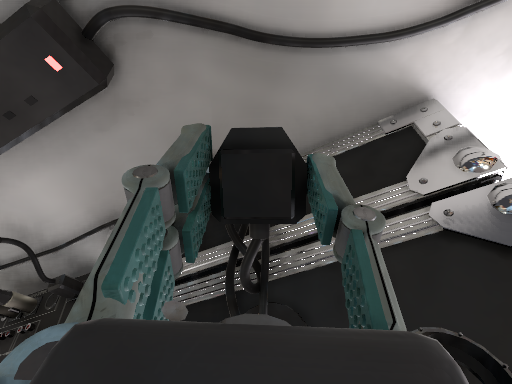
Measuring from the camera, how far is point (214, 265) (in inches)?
9.75

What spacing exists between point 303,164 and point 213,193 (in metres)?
0.05

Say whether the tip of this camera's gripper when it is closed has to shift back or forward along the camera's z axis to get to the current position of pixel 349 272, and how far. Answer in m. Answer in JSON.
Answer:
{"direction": "back", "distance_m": 0.043}

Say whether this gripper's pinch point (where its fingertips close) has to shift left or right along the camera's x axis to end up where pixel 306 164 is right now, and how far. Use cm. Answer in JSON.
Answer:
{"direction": "right", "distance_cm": 2.3}

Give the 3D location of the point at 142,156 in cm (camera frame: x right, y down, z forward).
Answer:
(-10.7, -3.3, 26.8)

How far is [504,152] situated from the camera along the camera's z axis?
311 millimetres

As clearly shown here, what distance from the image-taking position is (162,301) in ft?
0.29

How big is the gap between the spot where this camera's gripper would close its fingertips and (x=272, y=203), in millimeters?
12

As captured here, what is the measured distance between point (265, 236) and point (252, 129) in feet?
0.18

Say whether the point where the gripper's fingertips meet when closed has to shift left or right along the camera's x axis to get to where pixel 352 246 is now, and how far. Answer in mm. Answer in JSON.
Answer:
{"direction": "right", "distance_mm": 29}

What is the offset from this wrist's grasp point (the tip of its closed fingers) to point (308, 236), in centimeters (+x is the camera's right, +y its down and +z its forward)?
(4.1, 3.9, 9.4)

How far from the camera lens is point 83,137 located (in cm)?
24.7

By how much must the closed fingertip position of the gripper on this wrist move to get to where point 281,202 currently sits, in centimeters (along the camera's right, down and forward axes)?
(1.1, 0.8, 0.3)

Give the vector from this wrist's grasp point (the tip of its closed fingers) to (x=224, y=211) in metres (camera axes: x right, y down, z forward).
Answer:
(-0.017, 0.013, 0.006)

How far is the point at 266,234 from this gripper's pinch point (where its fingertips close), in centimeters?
3.1

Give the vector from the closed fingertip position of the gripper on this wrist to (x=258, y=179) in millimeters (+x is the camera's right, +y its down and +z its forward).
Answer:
(0, -3, 1)

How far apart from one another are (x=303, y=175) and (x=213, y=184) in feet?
0.15

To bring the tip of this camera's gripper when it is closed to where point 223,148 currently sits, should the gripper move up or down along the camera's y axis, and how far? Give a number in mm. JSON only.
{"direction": "up", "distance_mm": 18}

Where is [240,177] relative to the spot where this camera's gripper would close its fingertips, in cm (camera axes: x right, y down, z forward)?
(-0.9, -0.4, 0.2)

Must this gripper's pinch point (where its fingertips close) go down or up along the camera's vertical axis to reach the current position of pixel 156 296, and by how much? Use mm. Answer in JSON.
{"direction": "down", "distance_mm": 34}
